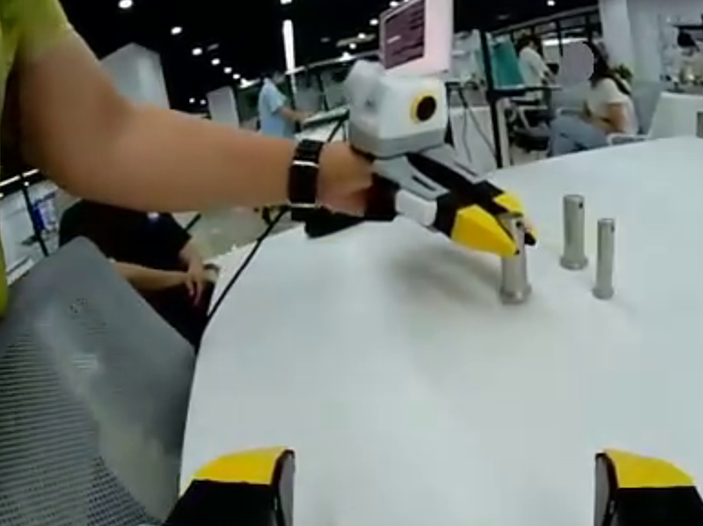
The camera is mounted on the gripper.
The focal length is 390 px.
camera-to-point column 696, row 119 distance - 90.0 inches
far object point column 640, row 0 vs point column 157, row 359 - point column 640, row 0
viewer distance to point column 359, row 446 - 7.7 inches
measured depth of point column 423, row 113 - 11.5 inches
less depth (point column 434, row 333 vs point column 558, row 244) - point column 434, row 333
